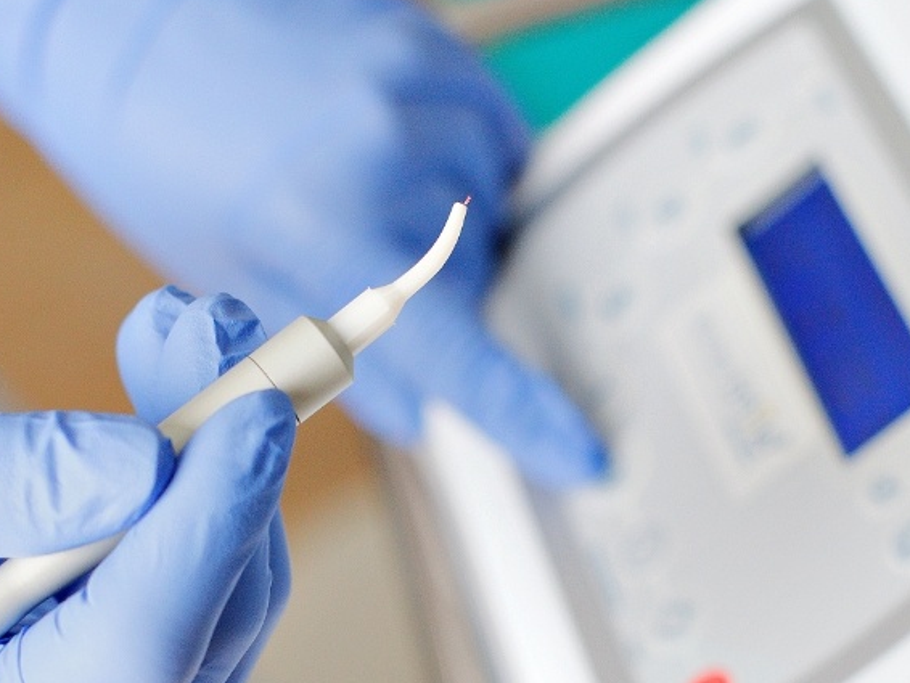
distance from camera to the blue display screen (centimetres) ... 50.6
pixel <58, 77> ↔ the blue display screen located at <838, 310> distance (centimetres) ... 29.6
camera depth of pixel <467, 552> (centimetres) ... 58.2
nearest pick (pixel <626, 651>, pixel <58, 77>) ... pixel <626, 651>
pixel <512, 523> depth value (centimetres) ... 56.9
